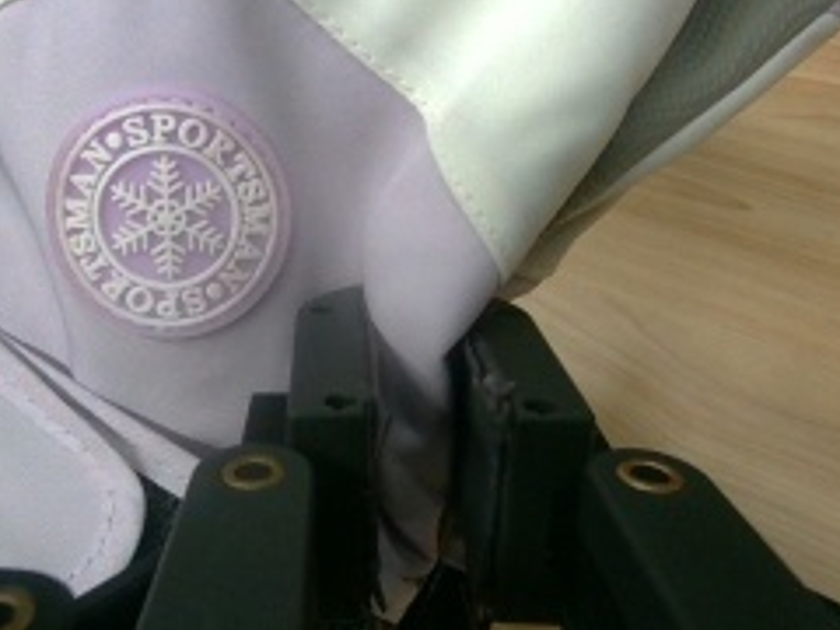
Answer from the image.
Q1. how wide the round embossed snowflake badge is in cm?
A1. 2.8 cm.

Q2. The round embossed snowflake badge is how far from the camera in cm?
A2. 9.3 cm.

